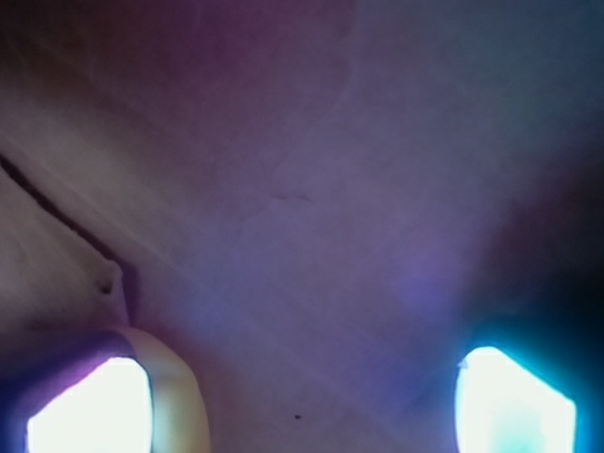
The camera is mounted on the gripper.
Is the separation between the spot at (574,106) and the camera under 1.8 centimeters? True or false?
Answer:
false
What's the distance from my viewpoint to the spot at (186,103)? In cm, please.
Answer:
4.6 centimeters
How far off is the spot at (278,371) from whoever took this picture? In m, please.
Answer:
0.057 meters
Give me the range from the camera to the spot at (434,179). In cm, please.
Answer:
4.7 centimeters
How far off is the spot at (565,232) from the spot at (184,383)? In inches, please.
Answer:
2.0 inches
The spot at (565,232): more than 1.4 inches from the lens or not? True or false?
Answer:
true
